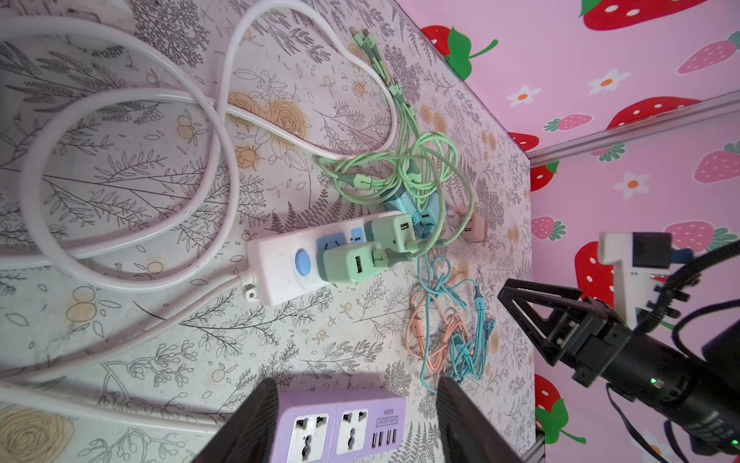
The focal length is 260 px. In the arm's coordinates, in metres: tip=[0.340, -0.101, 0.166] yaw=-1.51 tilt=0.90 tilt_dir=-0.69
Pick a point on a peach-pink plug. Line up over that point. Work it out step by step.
Peach-pink plug: at (474, 228)
Where the gripper would land: (238, 329)
Gap right in the picture ≈ 0.360 m
Gap up in the picture ≈ 0.114 m
Picture right, in the arm's axes = (cos(yaw), sin(yaw)) = (cos(-1.51), sin(-1.51)) = (0.061, -0.998)
Picture up, in the arm's axes = (-sin(yaw), cos(yaw)) = (0.998, 0.061)
Move = gap right * picture right + gap up * picture up = 0.360 * (0.061, -0.998) + 0.114 * (0.998, 0.061) = (0.136, -0.352) m
Target = tip + move = (0.340, -0.101) + (0.136, -0.352) = (0.476, -0.453) m
Distance to move = sqrt(0.136^2 + (-0.352)^2) = 0.377 m
Lined up before the move (within 0.02 m)? 0.377 >= 0.02, so no
